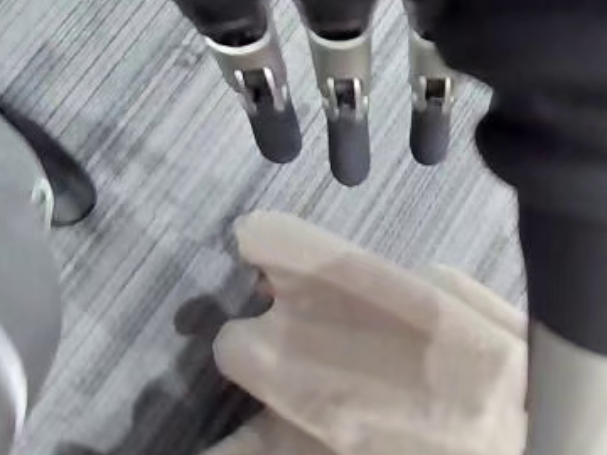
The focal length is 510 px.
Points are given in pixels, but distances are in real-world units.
Prompt: How far apart, point to point, are the spot at pixel (x=520, y=130) and the spot at pixel (x=34, y=69)? A rough figure will do.
Response: approx 603 mm

Prompt: Please tell me the depth of the spot at pixel (x=34, y=69) as seen from the camera. A rough figure will do.
Response: I'd say 572 mm.

Prompt: I need the actual distance from the spot at pixel (x=601, y=206) to the spot at pixel (x=363, y=125), not the on-screen one. A rough figure will do.
Response: About 116 mm, straight-line.

Prompt: Depth of the spot at pixel (x=520, y=130) from the viewer? A rough figure will do.
Response: The depth is 60 mm.

Prompt: What is the depth value of the spot at pixel (x=365, y=78)? A rough figure will do.
Response: About 148 mm.

Prompt: From this vantage point, how far off is the spot at pixel (x=51, y=110)? A rough figure will do.
Response: I'd say 565 mm.

Prompt: How far is the spot at pixel (x=601, y=206) from me, looking through this camera? A rough figure will do.
Response: Estimated at 54 mm.

Prompt: So how far is the spot at pixel (x=365, y=78) from the spot at pixel (x=51, y=110)? A rough figure will do.
Response: About 495 mm, straight-line.

